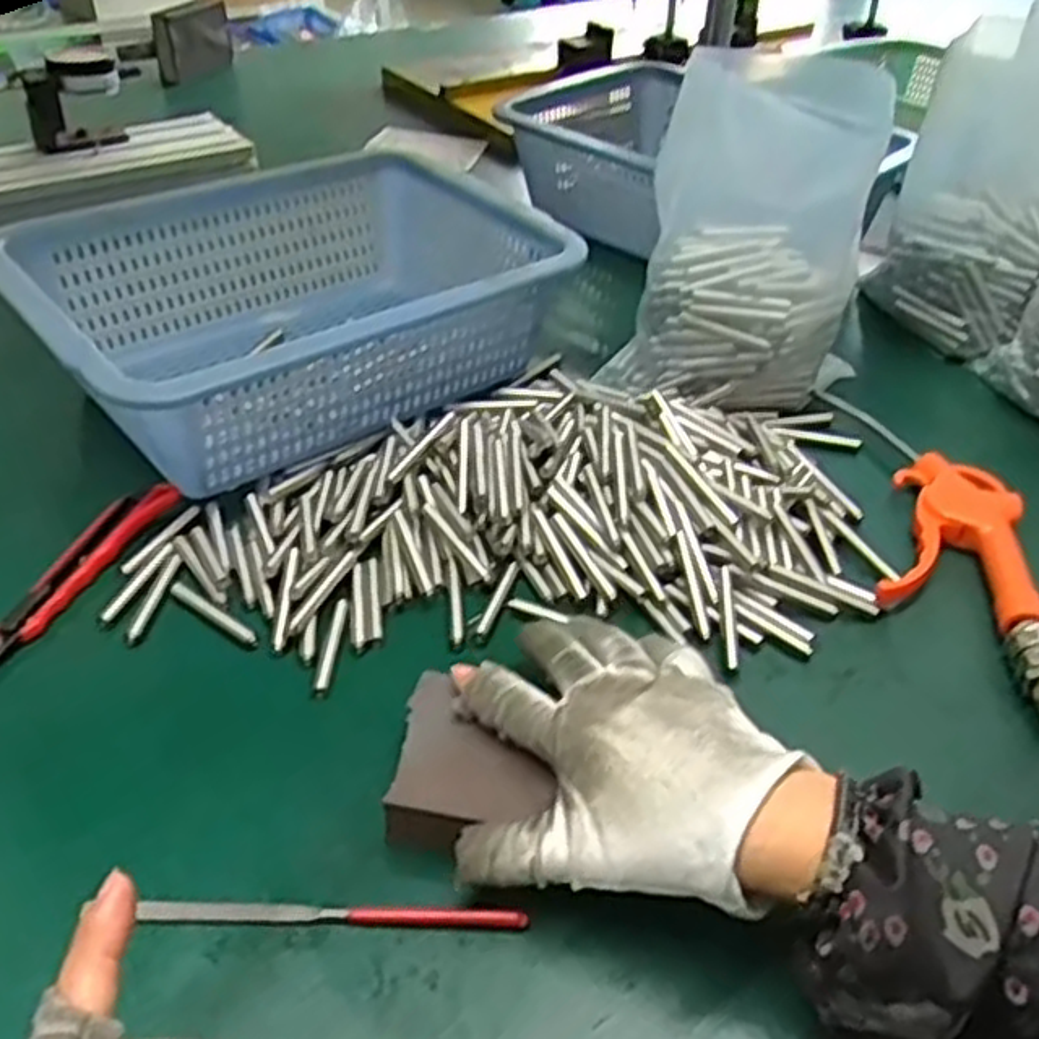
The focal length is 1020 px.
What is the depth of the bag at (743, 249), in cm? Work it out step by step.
Edges: (826, 56), (724, 407)
Actual size ≈ 22.2 cm
Size in pixels = sqrt((826 - 724)^2 + (407 - 56)^2) = 366 px
Depth = focal length * actual size / size in pixels = 1020 * 22.2 / 366 = 61.9 cm
